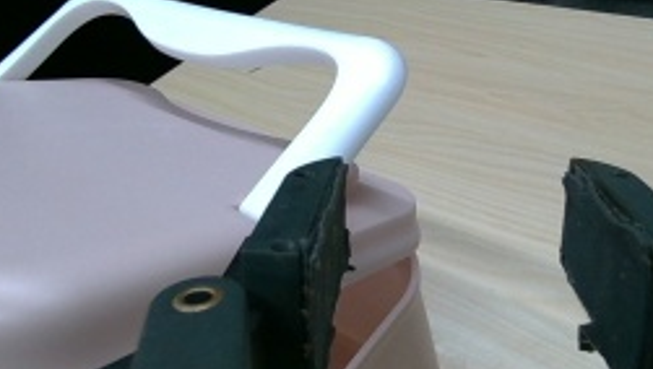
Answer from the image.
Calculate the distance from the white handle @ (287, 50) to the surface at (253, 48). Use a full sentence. The direct distance between the white handle @ (287, 50) and the surface at (253, 48) works out to 1.4 centimetres.
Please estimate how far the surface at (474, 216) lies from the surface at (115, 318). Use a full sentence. The estimated distance from the surface at (115, 318) to the surface at (474, 216) is 31.8 centimetres.
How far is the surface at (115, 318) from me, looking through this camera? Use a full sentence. The image puts the surface at (115, 318) at a depth of 11.0 centimetres.
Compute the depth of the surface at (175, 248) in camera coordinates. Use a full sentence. The surface at (175, 248) appears at a camera distance of 13.0 centimetres.
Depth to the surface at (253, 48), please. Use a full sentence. In camera coordinates, the surface at (253, 48) has a depth of 20.8 centimetres.
